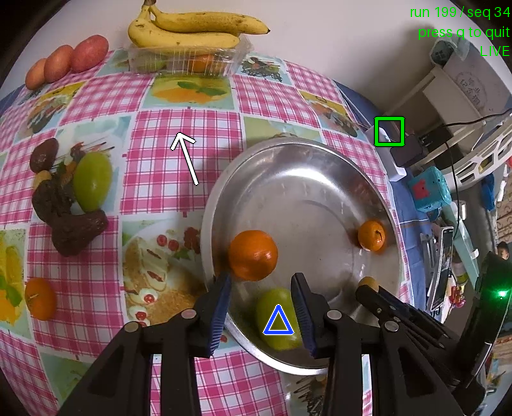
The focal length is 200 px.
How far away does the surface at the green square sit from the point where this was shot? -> I'd estimate 417 mm.
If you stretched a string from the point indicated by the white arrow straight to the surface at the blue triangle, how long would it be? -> The distance is about 195 mm.
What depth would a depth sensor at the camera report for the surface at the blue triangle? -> 130 mm or so.
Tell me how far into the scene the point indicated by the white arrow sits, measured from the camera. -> 177 mm.
